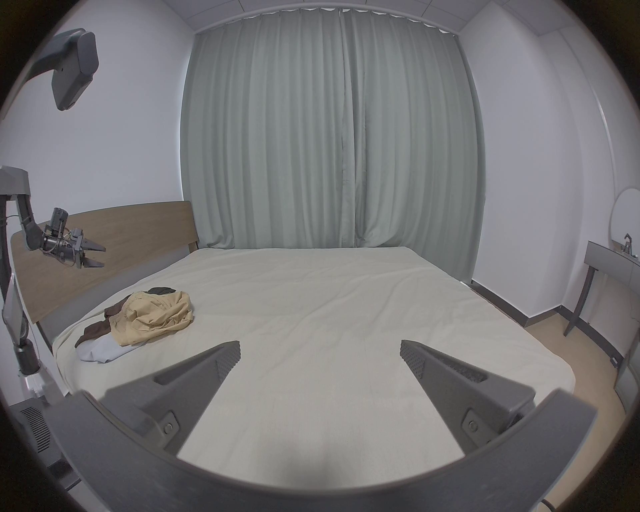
The estimated depth of the point at <296, 310> from the camera is 609 mm.
Checking the point at <368, 127> against the point at <409, 404>, the farther from the camera turns out to be the point at <368, 127>.
The picture puts the point at <233, 395> at a depth of 291 mm.
The point at <204, 241> is at a depth of 1426 mm.
Between the point at <369, 189> and the point at <319, 267>, the greater distance from the camera belongs to the point at <369, 189>.
Measured point to point, the point at <233, 395> and the point at <369, 189> are 1459 mm apart.
